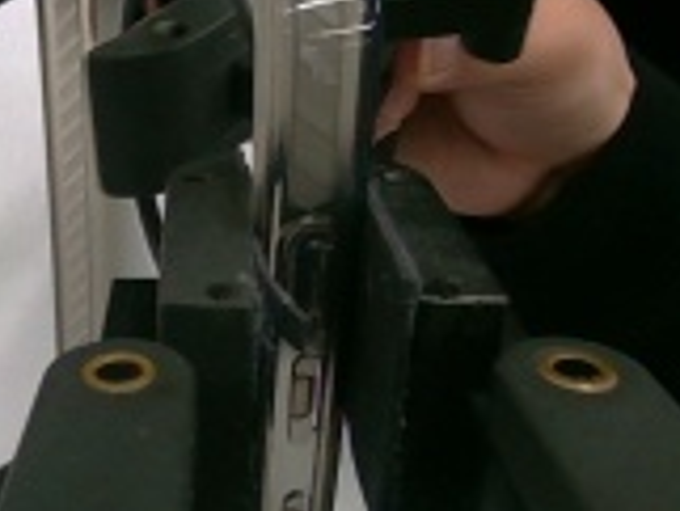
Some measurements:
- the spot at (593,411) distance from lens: 7.1 cm.
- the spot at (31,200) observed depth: 30.9 cm.
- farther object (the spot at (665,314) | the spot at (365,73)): The spot at (665,314).
